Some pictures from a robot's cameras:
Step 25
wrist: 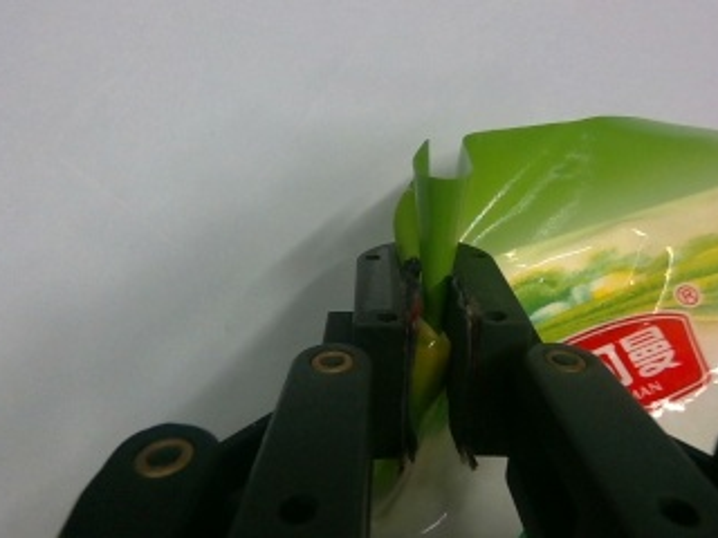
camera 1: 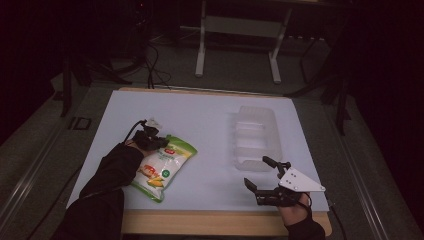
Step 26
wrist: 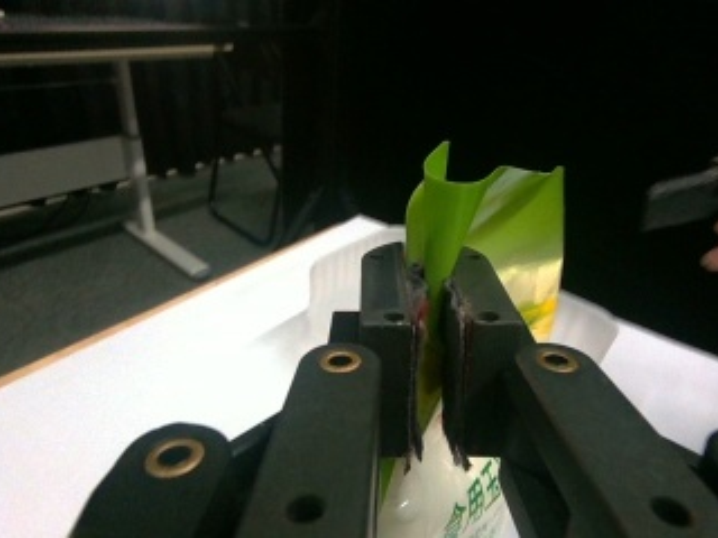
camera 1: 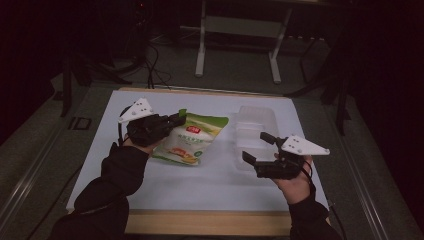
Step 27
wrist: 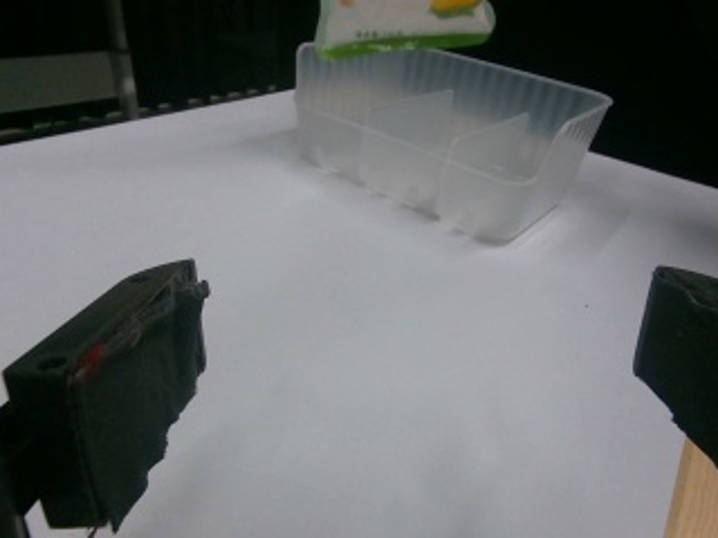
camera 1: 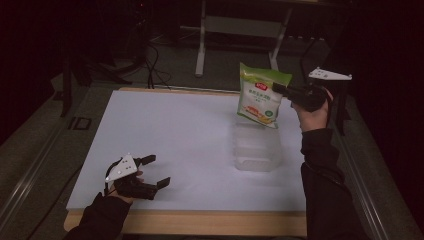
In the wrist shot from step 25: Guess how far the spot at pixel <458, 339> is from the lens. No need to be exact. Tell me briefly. 8 centimetres from the camera.
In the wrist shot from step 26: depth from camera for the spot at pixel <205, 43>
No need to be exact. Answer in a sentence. It's about 119 centimetres away.
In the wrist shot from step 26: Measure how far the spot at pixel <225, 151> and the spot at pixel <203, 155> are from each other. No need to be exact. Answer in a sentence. They're about 16 centimetres apart.
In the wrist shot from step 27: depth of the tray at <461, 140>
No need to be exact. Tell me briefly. Estimated at 35 centimetres.
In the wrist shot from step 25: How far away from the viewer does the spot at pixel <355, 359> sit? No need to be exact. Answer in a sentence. It's 7 centimetres away.
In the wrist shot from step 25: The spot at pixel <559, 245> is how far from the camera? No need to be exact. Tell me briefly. Looks like 10 centimetres.
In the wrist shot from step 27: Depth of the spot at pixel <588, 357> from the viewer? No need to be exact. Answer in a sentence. That's 26 centimetres.
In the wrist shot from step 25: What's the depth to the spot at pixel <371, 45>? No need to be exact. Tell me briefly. Maybe 16 centimetres.
